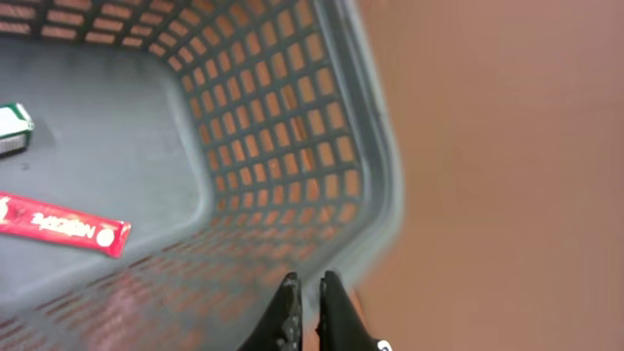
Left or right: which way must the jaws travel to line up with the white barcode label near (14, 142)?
Left, as far as I can tell.
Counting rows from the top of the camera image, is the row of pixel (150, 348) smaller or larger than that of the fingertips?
The row number is larger for pixel (150, 348).
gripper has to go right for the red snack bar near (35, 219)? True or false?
False
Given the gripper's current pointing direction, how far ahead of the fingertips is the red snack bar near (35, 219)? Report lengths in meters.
0.141 meters in the pointing direction.
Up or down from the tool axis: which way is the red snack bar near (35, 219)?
Move down.
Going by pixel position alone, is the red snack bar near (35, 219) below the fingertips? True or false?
False.
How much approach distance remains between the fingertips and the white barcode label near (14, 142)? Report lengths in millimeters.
Around 165 millimeters to go.
